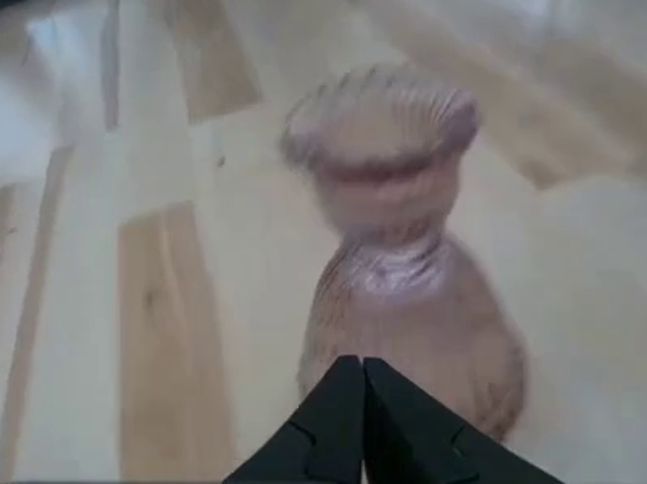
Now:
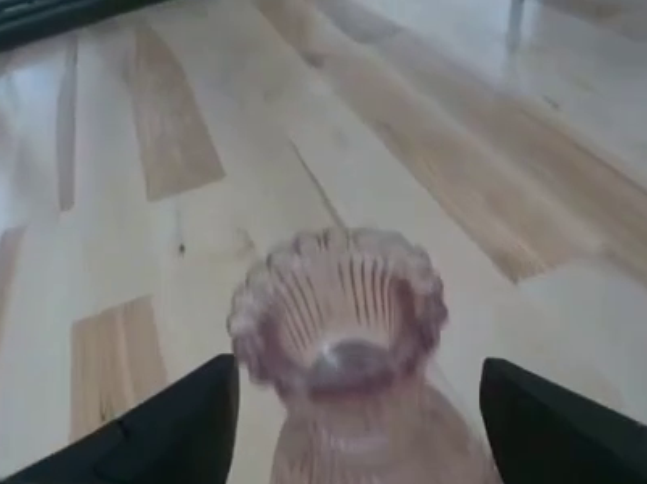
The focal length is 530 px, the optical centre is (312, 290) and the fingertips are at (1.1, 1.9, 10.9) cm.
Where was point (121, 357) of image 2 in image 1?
[164, 252]
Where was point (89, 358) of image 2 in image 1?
[135, 254]
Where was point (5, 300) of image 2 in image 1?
[56, 207]
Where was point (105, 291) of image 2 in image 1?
[150, 196]
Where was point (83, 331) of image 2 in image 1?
[129, 231]
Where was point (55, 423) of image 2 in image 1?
[104, 308]
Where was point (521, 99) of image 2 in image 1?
[562, 31]
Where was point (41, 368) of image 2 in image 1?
[90, 262]
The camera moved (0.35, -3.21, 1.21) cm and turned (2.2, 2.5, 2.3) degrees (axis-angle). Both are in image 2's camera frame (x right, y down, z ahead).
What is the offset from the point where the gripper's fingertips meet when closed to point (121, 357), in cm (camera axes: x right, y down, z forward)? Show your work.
In image 1: (164, 252)
Lens distortion: small
Corrected for the turn = (164, 252) rotated by (-2.2, -2.5, -2.3) degrees = (138, 279)
Disparity in y = 279 - 357 = -78 px
Pixels from centre = 279 - 290 = -11 px
Depth = (focal length * move down - pixels from centre * move ahead) / disparity = (530 * (-3.21) - (-11) * 1.21) / (-78) = (-1701.3 - (-13.31)) / (-78) = -1687.99 / (-78) = 21.6 cm
Right of the camera = (x - centre x) * depth / focal length = (121 - 312) * 21.6 / 530 = -7.8 cm
Down from the camera = (y - centre y) * depth / focal length = (357 - 290) * 21.6 / 530 = 2.7 cm
Offset = (right, down, depth) - fingertips = (-7.8, 2.7, 21.6) - (1.1, 1.9, 10.9) = (-8.9, 0.8, 10.7) cm
Would the fingertips close on that exact spot? no
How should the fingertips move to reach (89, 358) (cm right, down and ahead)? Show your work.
In image 1: (135, 254)
Lens distortion: small
Corrected for the turn = (135, 254) rotated by (-2.2, -2.5, -2.3) degrees = (108, 282)
Disparity in y = 282 - 358 = -76 px
Pixels from centre = 282 - 290 = -8 px
Depth = (focal length * move down - pixels from centre * move ahead) / disparity = (530 * (-3.21) - (-8) * 1.21) / (-76) = (-1701.3 - (-9.68)) / (-76) = -1691.62 / (-76) = 22.3 cm
Right of the camera = (x - centre x) * depth / focal length = (89 - 312) * 22.3 / 530 = -9.4 cm
Down from the camera = (y - centre y) * depth / focal length = (358 - 290) * 22.3 / 530 = 2.9 cm
Offset = (right, down, depth) - fingertips = (-9.4, 2.9, 22.3) - (1.1, 1.9, 10.9) = (-10.5, 1.0, 11.4) cm
Would the fingertips close on that exact spot? no
